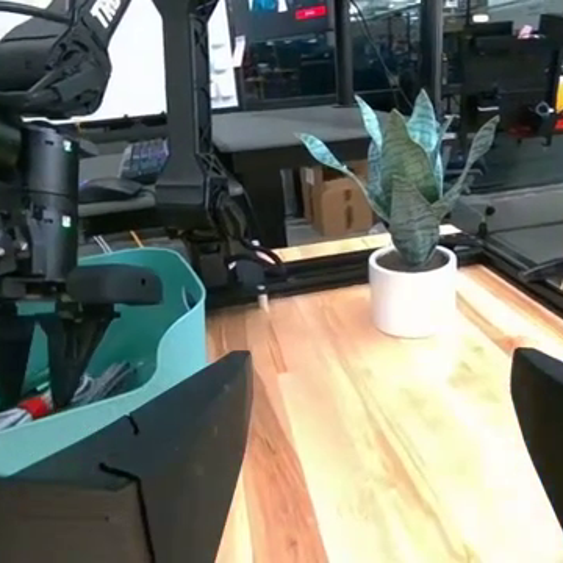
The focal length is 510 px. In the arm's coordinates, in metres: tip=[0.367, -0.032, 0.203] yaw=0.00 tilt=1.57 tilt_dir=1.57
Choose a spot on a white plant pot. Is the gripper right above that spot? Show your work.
White plant pot: pixel (415, 302)
Where the gripper would land: below the image
Offset right in the image ~ 0.059 m
Offset up in the image ~ 0.384 m
Image right, in the arm's axes = (cos(yaw), sin(yaw)) = (cos(0.00), sin(0.00)) = (1.000, 0.000)
Image up, in the arm's axes = (-sin(yaw), cos(yaw)) = (0.000, 1.000)
Move = offset right * image right + offset up * image up = 0.059 * (1.000, 0.000) + 0.384 * (0.000, 1.000) = (0.059, 0.384) m
New position = tip + move = (0.367, -0.032) + (0.059, 0.384) = (0.426, 0.352) m
Distance to move = sqrt(0.059**2 + 0.384**2) = 0.389 m
Lined up (within 0.02 m)? 0.389 >= 0.02, so no
